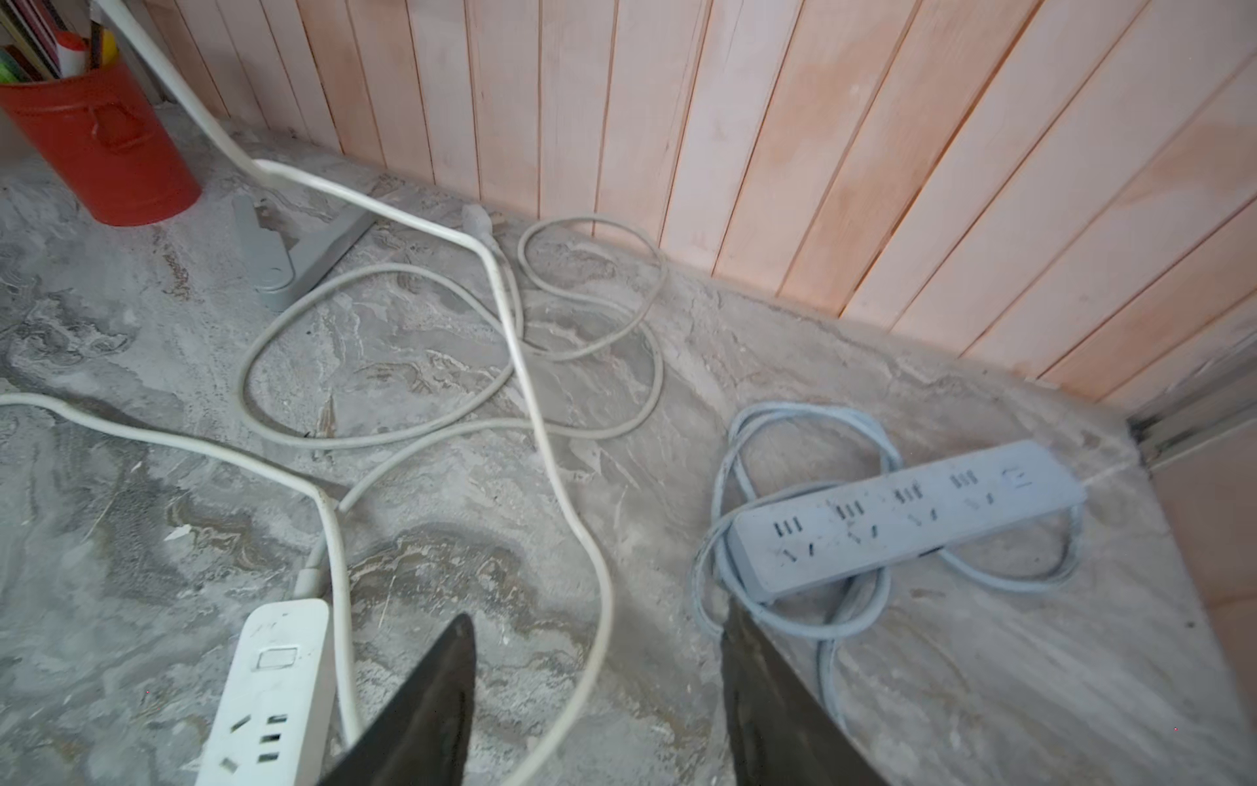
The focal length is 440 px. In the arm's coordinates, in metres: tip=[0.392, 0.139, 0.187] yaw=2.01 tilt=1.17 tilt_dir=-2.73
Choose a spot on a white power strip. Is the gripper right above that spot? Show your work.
White power strip: at (272, 688)
Going straight down, the gripper lands at: (583, 723)
Gap right in the picture ≈ -0.148 m
Gap up in the picture ≈ 0.010 m
Picture right, in the arm's axes = (cos(yaw), sin(yaw)) = (cos(2.01), sin(2.01)) = (-0.425, 0.905)
Picture up, in the arm's axes = (-sin(yaw), cos(yaw)) = (-0.905, -0.425)
Move = gap right × picture right + gap up × picture up = -0.148 × (-0.425, 0.905) + 0.010 × (-0.905, -0.425) = (0.054, -0.138) m
New position = tip + move = (0.392, 0.139) + (0.054, -0.138) = (0.446, 0.001) m
Length of the move = √(0.054² + (-0.138)²) = 0.148 m
Lined up (within 0.02 m)? 0.148 ≥ 0.02, so no
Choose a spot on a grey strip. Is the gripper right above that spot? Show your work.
Grey strip: at (300, 251)
Going straight down, the gripper lands at: (583, 723)
Gap right in the picture ≈ -0.265 m
Gap up in the picture ≈ 0.317 m
Picture right, in the arm's axes = (cos(yaw), sin(yaw)) = (cos(2.01), sin(2.01)) = (-0.425, 0.905)
Picture up, in the arm's axes = (-sin(yaw), cos(yaw)) = (-0.905, -0.425)
Move = gap right × picture right + gap up × picture up = -0.265 × (-0.425, 0.905) + 0.317 × (-0.905, -0.425) = (-0.174, -0.375) m
New position = tip + move = (0.392, 0.139) + (-0.174, -0.375) = (0.218, -0.236) m
Length of the move = √((-0.174)² + (-0.375)²) = 0.413 m
Lined up (within 0.02 m)? 0.413 ≥ 0.02, so no
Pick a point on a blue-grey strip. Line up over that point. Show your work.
Blue-grey strip: at (906, 516)
Going straight down, the gripper lands at: (583, 723)
Gap right in the picture ≈ 0.188 m
Gap up in the picture ≈ 0.093 m
Picture right, in the arm's axes = (cos(yaw), sin(yaw)) = (cos(2.01), sin(2.01)) = (-0.425, 0.905)
Picture up, in the arm's axes = (-sin(yaw), cos(yaw)) = (-0.905, -0.425)
Move = gap right × picture right + gap up × picture up = 0.188 × (-0.425, 0.905) + 0.093 × (-0.905, -0.425) = (-0.164, 0.131) m
New position = tip + move = (0.392, 0.139) + (-0.164, 0.131) = (0.228, 0.270) m
Length of the move = √((-0.164)² + 0.131²) = 0.210 m
Lined up to begin with (within 0.02 m)? 0.210 ≥ 0.02, so no
